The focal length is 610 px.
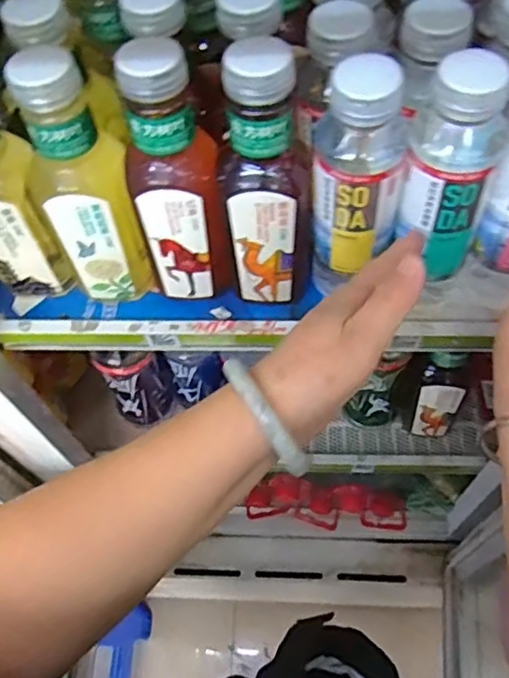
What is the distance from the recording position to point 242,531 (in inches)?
36.70

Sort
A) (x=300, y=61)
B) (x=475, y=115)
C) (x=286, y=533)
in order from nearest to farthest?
(x=475, y=115) < (x=300, y=61) < (x=286, y=533)

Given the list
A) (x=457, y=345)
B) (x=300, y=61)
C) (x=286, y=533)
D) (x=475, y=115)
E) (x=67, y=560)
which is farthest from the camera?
(x=286, y=533)

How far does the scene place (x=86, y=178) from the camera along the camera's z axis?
0.414 meters

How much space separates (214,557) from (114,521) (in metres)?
0.678

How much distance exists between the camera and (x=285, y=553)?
0.925m

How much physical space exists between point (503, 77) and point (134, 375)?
45.2 cm

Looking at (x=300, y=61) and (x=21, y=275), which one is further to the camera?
(x=21, y=275)

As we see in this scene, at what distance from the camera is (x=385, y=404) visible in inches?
27.47

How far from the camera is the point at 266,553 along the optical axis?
36.68 inches

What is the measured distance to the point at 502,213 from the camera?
1.310 feet

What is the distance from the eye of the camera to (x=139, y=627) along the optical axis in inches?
47.41

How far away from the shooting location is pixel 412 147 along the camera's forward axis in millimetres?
365

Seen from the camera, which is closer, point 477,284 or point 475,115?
point 475,115

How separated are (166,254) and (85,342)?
101mm

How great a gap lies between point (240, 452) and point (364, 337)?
0.281 ft

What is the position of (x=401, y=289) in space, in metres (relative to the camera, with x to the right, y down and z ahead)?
(0.076, -0.025, 0.314)

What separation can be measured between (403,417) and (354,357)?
451mm

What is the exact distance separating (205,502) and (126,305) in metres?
0.236

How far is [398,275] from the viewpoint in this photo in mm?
318

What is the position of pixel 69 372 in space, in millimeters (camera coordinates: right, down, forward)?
(-240, 43, 794)

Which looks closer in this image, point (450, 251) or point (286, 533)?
point (450, 251)

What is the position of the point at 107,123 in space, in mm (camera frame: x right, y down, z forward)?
(-111, -163, 453)
